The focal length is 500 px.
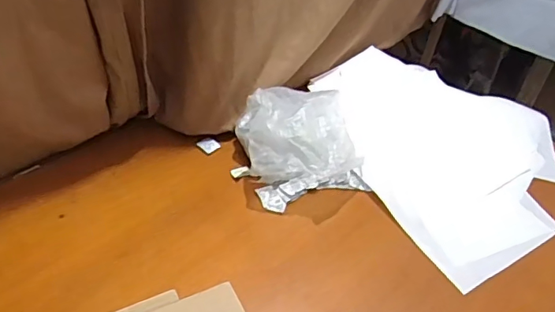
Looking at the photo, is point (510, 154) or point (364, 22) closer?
point (510, 154)

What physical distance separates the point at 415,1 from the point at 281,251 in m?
0.70

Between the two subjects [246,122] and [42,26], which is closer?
[42,26]

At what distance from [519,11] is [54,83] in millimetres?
1180

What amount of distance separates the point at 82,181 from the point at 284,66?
1.291 feet

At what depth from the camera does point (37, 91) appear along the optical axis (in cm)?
70.3

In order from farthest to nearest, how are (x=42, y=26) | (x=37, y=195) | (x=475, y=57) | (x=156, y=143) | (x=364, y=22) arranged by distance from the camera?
(x=475, y=57) > (x=364, y=22) > (x=156, y=143) > (x=37, y=195) > (x=42, y=26)

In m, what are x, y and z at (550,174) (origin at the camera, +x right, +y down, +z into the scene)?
(0.480, 0.032, 0.863)

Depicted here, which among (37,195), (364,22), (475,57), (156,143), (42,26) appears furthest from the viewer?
(475,57)

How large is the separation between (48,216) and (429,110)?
0.76 meters

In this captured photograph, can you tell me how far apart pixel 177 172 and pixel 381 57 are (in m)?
0.55

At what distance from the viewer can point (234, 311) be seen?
65.0cm

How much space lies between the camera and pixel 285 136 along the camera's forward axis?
748 millimetres

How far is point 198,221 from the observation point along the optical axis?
2.479ft

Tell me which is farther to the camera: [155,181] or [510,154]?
[510,154]

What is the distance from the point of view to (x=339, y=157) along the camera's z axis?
756 mm

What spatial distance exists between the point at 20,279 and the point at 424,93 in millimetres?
823

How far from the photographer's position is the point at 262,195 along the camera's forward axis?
0.81 metres

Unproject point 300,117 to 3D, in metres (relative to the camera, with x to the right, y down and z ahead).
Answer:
(0.035, -0.058, 0.745)

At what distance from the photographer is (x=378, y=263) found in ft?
2.37

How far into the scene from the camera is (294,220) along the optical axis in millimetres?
767

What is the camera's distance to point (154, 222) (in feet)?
2.47

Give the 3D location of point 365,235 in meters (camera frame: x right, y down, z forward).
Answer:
(0.133, 0.120, 0.750)
